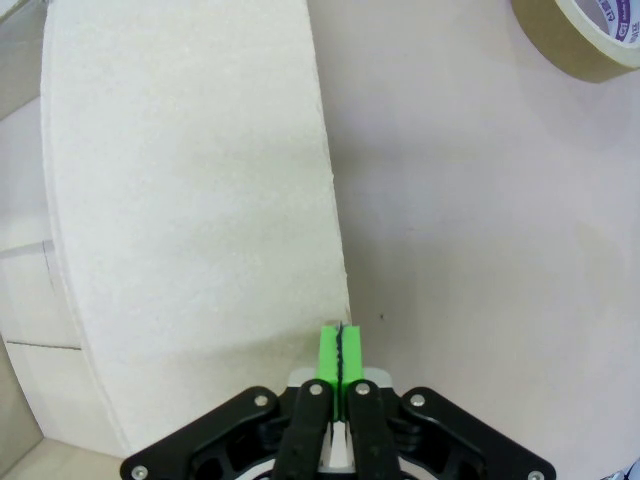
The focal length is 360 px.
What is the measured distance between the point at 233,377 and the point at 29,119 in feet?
0.915

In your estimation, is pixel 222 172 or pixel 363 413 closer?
pixel 363 413

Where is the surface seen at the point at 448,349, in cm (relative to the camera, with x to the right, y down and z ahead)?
(8.7, 6.8, 22.5)

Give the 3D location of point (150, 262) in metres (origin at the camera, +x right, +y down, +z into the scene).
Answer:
(-0.067, 0.005, 0.130)

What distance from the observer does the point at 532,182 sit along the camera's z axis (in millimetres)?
201

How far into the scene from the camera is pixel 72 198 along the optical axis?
125 millimetres

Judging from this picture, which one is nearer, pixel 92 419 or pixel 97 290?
pixel 97 290

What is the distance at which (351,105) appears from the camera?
0.664 ft

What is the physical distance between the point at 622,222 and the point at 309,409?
0.261 m

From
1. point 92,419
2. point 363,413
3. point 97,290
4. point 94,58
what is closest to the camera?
point 363,413

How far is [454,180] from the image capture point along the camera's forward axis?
0.206 metres

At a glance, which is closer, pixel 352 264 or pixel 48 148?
pixel 48 148

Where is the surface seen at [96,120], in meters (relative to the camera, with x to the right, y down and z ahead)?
(-0.092, -0.053, 0.120)

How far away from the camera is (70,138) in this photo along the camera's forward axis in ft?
0.394

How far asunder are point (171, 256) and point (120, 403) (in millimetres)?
83

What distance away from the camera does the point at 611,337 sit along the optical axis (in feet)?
0.700

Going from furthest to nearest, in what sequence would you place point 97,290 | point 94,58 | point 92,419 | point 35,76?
point 92,419 > point 35,76 > point 97,290 > point 94,58

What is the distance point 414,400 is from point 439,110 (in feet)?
0.563

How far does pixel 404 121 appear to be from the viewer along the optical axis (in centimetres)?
20.2

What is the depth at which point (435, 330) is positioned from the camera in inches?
8.79

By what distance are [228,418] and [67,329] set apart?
0.823ft

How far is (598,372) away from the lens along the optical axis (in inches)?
8.62

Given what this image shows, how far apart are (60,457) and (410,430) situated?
0.381 meters
